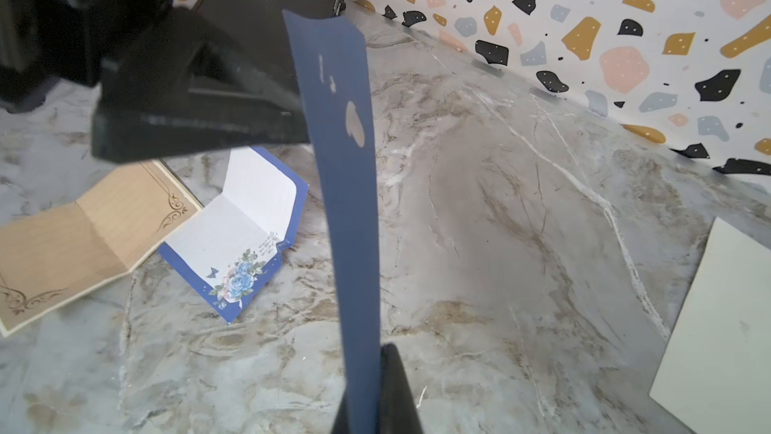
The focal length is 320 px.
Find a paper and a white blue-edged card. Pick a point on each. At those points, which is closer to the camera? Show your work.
Paper: pixel (748, 380), depth: about 28.3 cm
White blue-edged card: pixel (224, 251), depth: about 34.1 cm
Depths: 28.3 < 34.1
Answer: paper
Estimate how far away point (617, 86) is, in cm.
43.0
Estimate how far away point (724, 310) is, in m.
0.31
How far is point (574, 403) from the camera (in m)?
0.28
